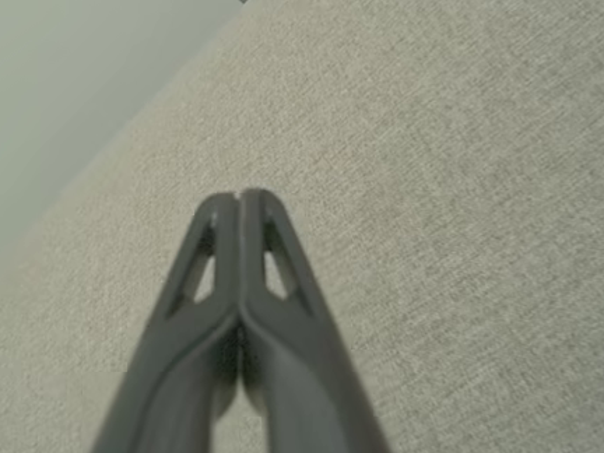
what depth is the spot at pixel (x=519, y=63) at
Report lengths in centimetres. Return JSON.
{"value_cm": 23.3}
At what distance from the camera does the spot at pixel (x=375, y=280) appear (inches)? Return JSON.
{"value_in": 9.2}
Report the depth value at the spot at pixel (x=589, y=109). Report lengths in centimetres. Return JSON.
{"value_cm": 20.9}
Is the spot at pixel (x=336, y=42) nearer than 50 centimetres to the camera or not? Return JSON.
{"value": true}
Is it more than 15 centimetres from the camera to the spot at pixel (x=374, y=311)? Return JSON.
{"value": true}
